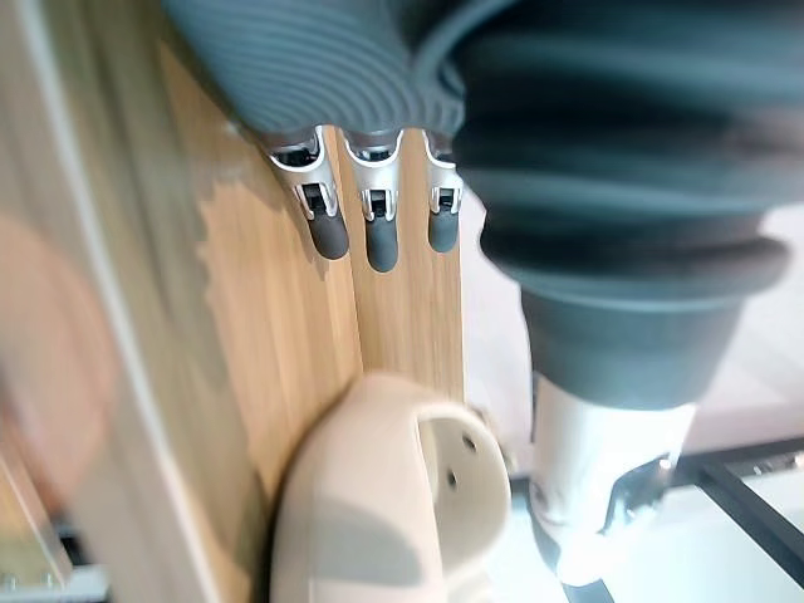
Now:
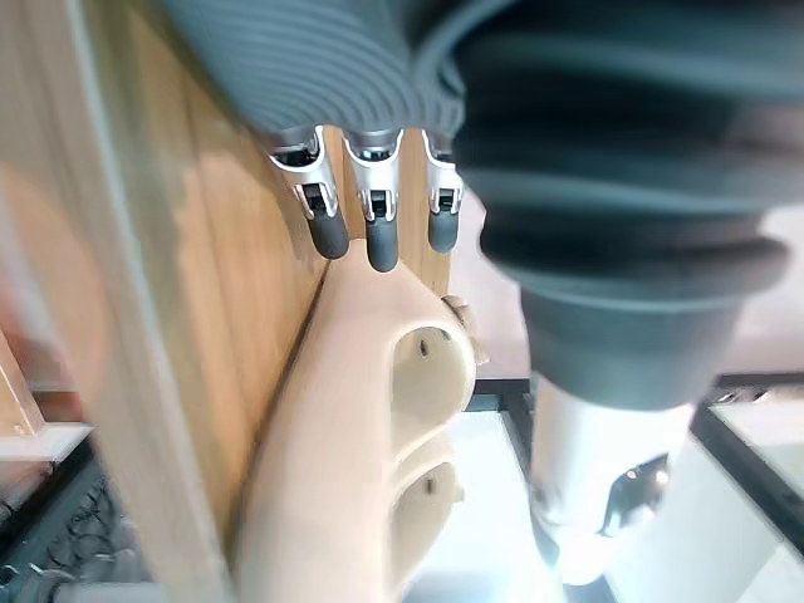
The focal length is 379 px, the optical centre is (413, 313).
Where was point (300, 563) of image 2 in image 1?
out of view
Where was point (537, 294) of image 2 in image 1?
on the gripper
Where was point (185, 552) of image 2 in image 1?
out of view
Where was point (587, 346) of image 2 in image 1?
on the gripper
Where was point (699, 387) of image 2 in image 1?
on the gripper
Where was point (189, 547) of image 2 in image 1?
out of view
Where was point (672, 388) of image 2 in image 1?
on the gripper
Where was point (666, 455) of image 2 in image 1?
on the gripper
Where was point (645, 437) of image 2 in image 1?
on the gripper
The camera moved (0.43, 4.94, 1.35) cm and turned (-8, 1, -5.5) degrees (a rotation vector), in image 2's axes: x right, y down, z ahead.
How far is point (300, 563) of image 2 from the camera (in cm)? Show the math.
In image 1: out of view, so can't triangulate
Depth ≈ 7.7 cm
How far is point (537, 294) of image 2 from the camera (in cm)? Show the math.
In image 1: it moves with the camera, so can't triangulate
Depth ≈ 6.4 cm
